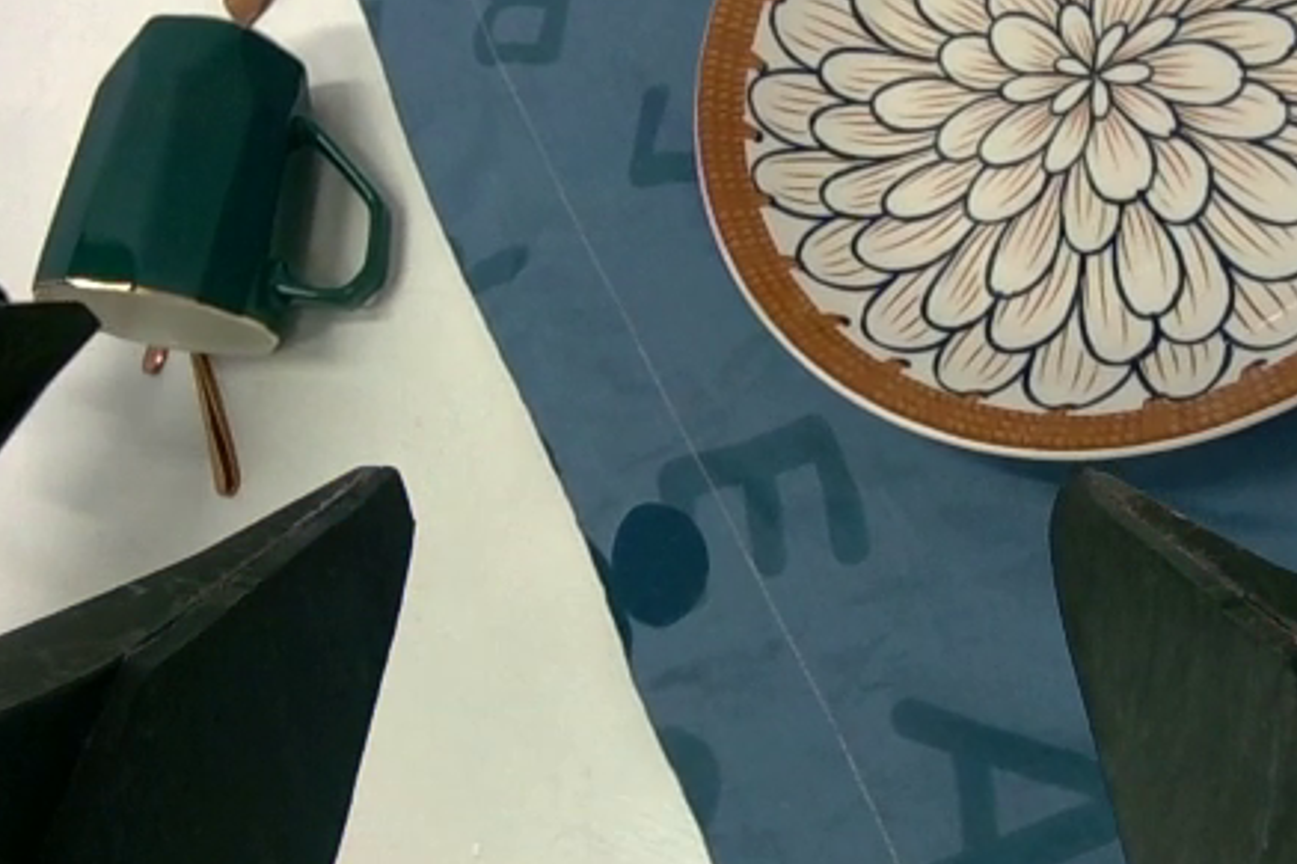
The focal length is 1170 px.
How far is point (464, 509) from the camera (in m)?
0.379
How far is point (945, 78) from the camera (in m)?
0.322
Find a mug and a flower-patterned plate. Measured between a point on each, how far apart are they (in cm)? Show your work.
Mug: at (170, 230), depth ≈ 39.2 cm
Flower-patterned plate: at (1144, 43), depth ≈ 29.6 cm
Gap across the image ≈ 29.6 cm
Depth gap = 39.2 - 29.6 = 9.6 cm
Total distance = sqrt(gap across the image^2 + depth gap^2) = sqrt(29.6^2 + 9.6^2) = 31.1 cm
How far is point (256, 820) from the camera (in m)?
0.104
